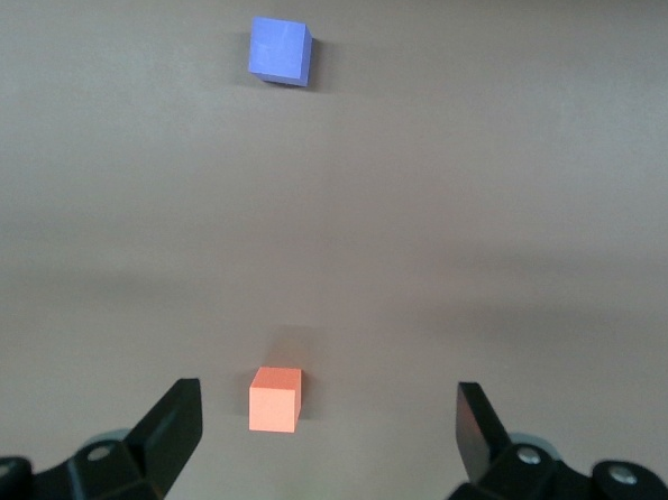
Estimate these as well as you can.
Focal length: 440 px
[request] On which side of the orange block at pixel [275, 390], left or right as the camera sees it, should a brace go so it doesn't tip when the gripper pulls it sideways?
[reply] right
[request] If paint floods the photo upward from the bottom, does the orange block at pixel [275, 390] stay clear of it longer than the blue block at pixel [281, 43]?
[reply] no
